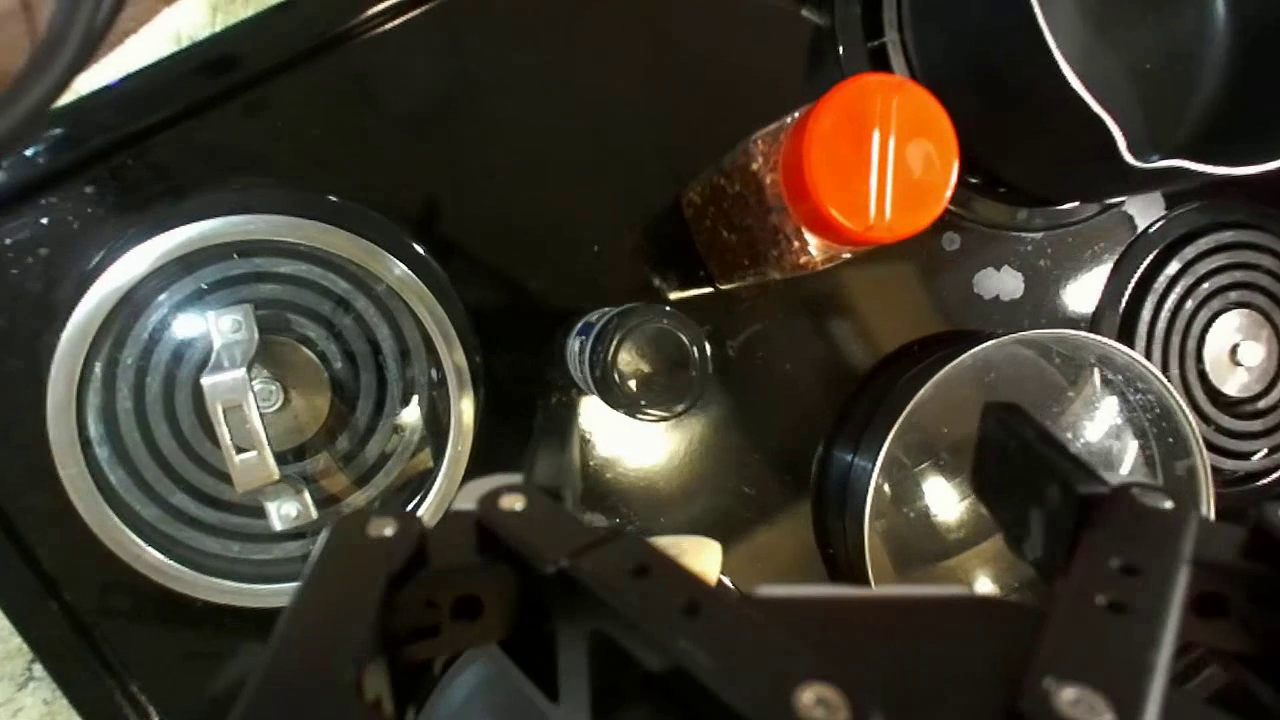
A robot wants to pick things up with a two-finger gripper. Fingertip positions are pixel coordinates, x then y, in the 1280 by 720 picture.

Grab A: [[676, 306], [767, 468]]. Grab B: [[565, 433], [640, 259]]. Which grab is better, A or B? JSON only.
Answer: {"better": "B", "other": "finger_hits_object"}

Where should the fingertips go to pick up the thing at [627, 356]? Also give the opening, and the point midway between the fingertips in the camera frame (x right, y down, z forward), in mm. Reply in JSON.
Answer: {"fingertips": [[621, 439], [653, 282]], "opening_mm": 63, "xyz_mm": [-3, 0, 292]}

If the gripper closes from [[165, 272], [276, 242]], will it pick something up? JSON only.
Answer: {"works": false, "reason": "misses"}

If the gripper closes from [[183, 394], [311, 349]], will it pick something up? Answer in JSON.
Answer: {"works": true}

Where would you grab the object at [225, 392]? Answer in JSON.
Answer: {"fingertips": [[188, 432], [321, 360]]}

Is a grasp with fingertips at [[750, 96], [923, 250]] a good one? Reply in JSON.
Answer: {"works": true}

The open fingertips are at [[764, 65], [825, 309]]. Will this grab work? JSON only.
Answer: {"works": true}

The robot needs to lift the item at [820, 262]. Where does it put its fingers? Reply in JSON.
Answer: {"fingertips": [[827, 82], [846, 270]]}

